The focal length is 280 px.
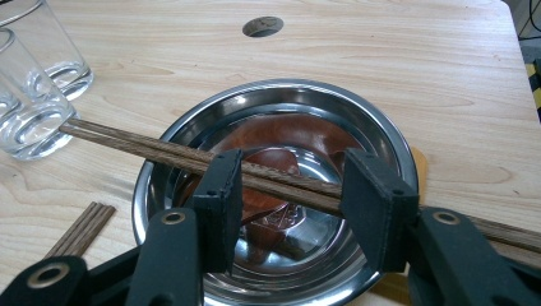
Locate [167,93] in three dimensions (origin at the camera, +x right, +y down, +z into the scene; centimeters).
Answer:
(-10.0, -5.8, 27.3)

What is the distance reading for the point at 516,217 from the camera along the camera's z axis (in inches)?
5.99

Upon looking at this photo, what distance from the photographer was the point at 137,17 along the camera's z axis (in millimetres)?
404

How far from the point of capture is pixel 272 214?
0.158 metres

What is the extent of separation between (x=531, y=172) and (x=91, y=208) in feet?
0.942

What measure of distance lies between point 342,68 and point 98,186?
229mm

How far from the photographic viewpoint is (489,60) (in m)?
0.235

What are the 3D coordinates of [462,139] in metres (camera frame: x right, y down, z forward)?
(0.133, -0.009, 0.189)

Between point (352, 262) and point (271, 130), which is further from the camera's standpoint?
point (271, 130)

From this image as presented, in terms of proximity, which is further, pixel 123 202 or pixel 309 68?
pixel 309 68

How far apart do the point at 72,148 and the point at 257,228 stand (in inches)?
7.63

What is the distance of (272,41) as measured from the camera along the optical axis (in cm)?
30.6

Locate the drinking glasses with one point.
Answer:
(29, 117)

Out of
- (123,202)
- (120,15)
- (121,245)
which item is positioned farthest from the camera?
(120,15)

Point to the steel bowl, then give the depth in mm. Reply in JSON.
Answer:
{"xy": [383, 137], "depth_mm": 140}

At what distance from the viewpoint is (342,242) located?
5.18 inches

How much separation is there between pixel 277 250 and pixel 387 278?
56mm

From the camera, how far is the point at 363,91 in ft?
0.767

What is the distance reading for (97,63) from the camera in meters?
0.333
